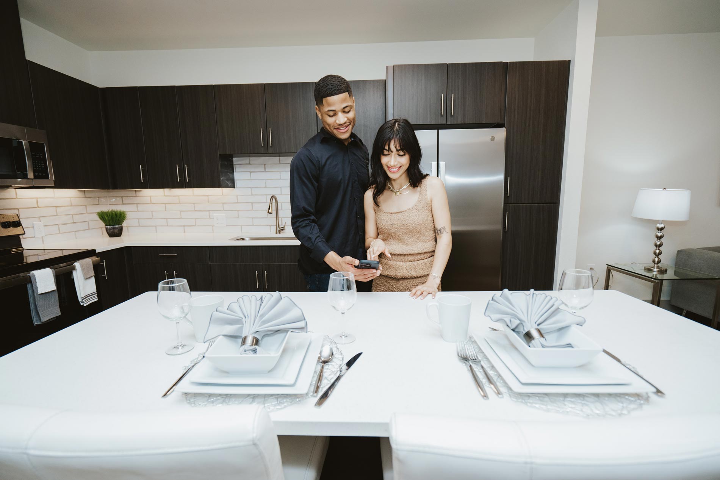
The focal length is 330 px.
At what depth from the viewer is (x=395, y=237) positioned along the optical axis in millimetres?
1735

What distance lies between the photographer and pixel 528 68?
8.91ft

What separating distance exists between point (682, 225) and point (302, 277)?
4.00m

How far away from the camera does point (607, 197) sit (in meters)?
3.53

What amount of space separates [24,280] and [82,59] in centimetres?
259

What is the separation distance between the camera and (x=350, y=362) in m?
0.85

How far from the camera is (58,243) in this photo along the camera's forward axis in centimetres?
295

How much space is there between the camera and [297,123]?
3.06 meters

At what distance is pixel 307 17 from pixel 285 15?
7.2 inches

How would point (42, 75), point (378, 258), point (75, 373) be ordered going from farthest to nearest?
1. point (42, 75)
2. point (378, 258)
3. point (75, 373)

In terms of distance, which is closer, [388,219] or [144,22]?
[388,219]

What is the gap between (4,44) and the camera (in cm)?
229

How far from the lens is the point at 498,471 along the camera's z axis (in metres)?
0.40

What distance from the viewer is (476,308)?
1247mm

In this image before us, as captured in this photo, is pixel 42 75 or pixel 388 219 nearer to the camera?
pixel 388 219

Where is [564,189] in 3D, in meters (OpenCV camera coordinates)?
(1.71, -0.42, 2.79)

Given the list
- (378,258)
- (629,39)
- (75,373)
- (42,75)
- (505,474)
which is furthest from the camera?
(629,39)

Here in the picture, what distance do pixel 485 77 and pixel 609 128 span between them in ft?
5.55

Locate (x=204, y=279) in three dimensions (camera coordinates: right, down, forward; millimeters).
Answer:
(-1425, 362, 3068)

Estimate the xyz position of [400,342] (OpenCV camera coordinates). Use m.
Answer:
(0.12, 0.30, 0.98)

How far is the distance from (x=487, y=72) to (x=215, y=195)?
9.27 feet

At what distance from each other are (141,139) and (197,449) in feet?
11.4

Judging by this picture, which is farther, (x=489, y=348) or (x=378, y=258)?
(x=378, y=258)
